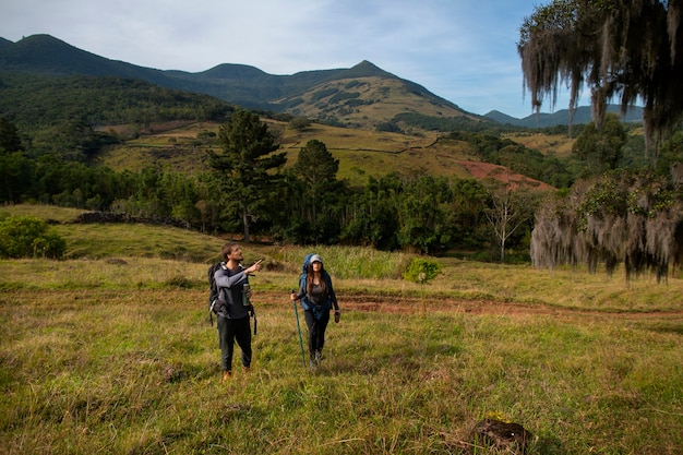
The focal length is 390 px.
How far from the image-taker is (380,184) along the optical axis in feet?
182

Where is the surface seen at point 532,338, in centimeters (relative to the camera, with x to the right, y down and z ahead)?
(380, 221, 780)

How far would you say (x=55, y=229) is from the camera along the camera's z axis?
22.6 meters

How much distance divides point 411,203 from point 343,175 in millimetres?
29365

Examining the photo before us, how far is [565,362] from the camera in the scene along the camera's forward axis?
235 inches

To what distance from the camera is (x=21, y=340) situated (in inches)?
250

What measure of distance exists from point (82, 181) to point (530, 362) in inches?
2256

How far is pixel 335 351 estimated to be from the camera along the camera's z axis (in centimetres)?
652

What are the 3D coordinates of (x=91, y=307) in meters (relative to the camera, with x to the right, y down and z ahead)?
(-6.22, 1.98, 9.77)

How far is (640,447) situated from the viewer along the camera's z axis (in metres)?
3.62

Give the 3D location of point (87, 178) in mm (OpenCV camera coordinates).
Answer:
(-32723, -6333, 50750)

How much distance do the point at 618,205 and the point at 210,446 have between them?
8652 millimetres

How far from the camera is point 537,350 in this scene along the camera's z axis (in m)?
6.81

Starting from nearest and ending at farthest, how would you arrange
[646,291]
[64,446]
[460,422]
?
1. [64,446]
2. [460,422]
3. [646,291]

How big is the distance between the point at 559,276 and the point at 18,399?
27357 millimetres

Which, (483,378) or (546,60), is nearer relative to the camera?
(483,378)

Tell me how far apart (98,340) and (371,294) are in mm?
8521

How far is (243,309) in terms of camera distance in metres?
5.41

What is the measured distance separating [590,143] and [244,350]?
66209 mm

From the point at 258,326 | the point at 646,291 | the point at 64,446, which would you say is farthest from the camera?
the point at 646,291

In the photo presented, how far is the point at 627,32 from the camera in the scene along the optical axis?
739 centimetres

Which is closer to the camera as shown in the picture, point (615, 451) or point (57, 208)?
point (615, 451)

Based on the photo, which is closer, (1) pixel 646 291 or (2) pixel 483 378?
(2) pixel 483 378
